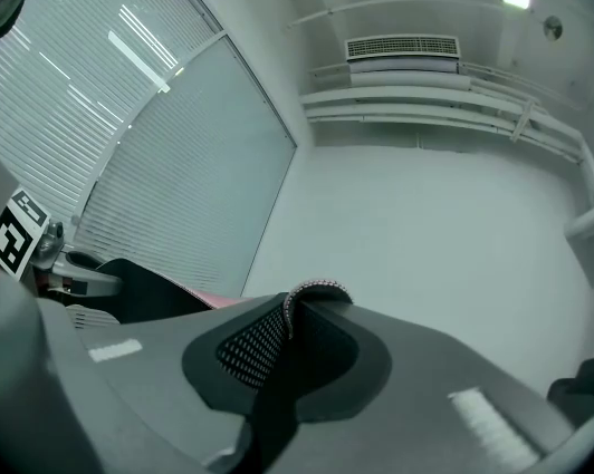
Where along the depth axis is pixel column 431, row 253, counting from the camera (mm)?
Estimated at 1164 mm.
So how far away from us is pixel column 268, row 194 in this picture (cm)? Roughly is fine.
I'd estimate 142 cm.
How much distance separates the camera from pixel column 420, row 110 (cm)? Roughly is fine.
About 113 cm from the camera.
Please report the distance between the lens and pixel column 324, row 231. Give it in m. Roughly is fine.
The camera is 1.58 m from pixel column 324, row 231.
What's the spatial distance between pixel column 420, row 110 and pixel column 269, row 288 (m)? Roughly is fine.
Close to 2.21 m.
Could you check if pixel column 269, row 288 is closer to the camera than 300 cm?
Yes
